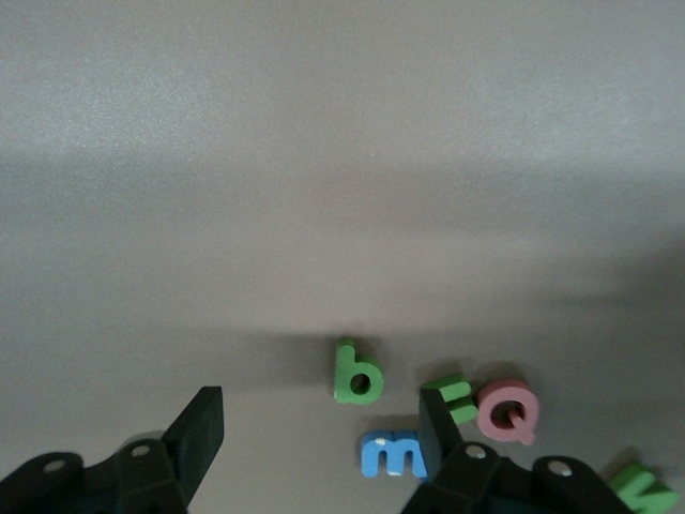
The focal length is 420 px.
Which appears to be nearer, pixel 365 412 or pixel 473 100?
pixel 473 100

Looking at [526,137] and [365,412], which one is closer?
[526,137]

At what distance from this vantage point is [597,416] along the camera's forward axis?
0.223 metres

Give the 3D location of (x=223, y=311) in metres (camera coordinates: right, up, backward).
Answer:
(-0.060, -0.024, -0.204)

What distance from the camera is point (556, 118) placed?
18.5 centimetres

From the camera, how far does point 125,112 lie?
7.14 inches

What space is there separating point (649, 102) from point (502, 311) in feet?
0.375

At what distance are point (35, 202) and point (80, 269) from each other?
36mm

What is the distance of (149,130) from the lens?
0.183 metres

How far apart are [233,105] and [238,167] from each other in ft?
0.088

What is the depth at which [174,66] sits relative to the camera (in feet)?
0.581

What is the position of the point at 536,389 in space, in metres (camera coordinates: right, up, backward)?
(0.101, -0.068, -0.218)

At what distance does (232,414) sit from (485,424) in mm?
132

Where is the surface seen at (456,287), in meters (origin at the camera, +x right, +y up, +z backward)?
(0.054, -0.013, -0.204)

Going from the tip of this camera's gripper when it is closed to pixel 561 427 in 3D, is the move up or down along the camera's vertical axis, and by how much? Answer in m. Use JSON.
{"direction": "down", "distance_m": 0.028}

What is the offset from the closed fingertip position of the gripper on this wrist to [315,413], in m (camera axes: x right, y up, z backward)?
(-0.006, -0.018, -0.055)

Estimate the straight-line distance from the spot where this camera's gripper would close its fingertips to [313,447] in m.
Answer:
0.072

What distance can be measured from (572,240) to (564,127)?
5.3 cm

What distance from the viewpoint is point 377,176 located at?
0.190 meters

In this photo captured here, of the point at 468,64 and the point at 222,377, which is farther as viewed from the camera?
the point at 222,377

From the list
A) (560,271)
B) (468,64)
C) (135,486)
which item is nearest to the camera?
(135,486)

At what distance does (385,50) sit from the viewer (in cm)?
17.7

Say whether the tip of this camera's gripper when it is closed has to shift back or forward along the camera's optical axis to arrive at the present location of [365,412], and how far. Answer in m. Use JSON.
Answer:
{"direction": "forward", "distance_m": 0.055}

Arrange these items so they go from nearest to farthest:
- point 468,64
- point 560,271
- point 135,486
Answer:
point 135,486 < point 468,64 < point 560,271

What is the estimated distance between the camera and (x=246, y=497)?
0.231 metres

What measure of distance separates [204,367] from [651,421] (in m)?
0.241

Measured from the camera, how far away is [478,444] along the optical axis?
112 millimetres
